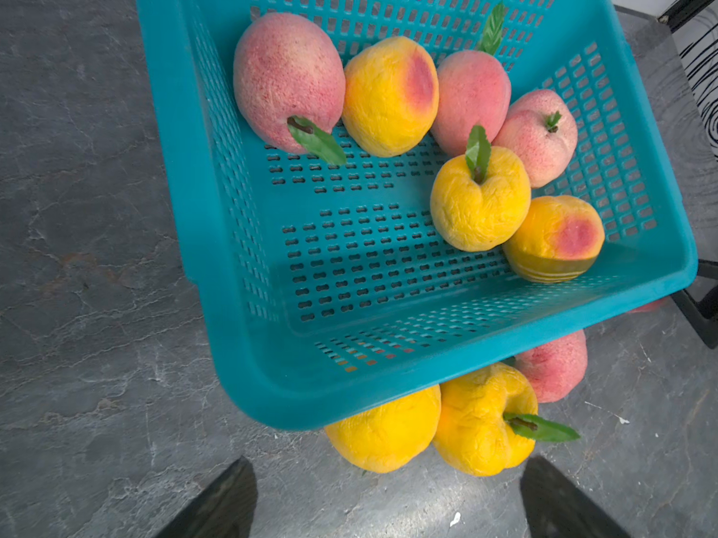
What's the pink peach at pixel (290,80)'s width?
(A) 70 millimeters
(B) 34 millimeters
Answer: A
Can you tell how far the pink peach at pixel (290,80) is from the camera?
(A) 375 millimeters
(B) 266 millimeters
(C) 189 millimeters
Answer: C
